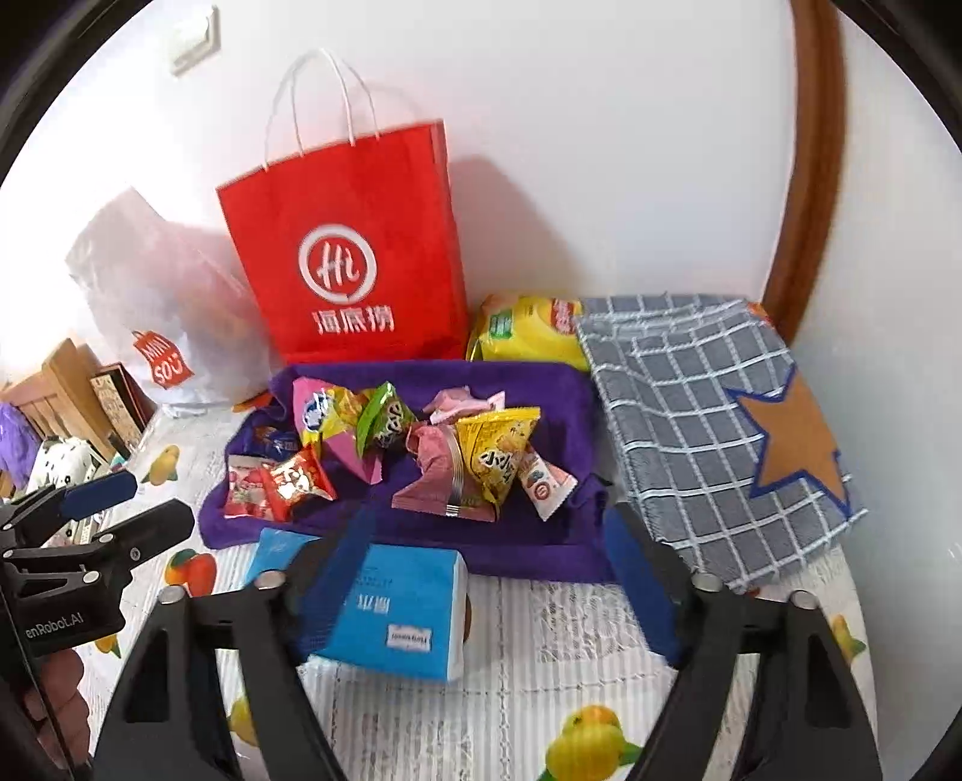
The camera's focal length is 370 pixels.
**Question:** To widen the gap between the grey grid-pattern fabric pouch and the green packet at <385, 421> by nudging only the green packet at <385, 421>, which side of the green packet at <385, 421> do you touch, left or right, in the camera's view?
**Answer:** right

**Question:** If the picture were reflected across its vertical centre line, is the green packet at <385, 421> then to the right or left of the grey grid-pattern fabric pouch?
**Answer:** right

